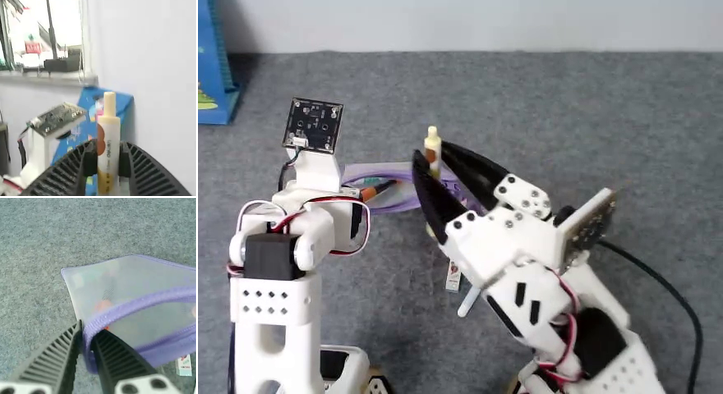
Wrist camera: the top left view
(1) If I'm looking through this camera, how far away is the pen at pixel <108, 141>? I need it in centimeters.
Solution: 11.3 centimeters
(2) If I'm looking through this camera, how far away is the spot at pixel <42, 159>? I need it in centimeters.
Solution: 17.6 centimeters
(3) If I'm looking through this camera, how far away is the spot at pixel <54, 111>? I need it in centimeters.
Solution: 18.8 centimeters
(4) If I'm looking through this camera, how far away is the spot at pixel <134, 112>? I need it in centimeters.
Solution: 61.8 centimeters
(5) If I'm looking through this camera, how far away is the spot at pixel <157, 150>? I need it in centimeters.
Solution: 58.1 centimeters
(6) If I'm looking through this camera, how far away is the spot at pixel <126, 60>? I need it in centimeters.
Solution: 61.0 centimeters
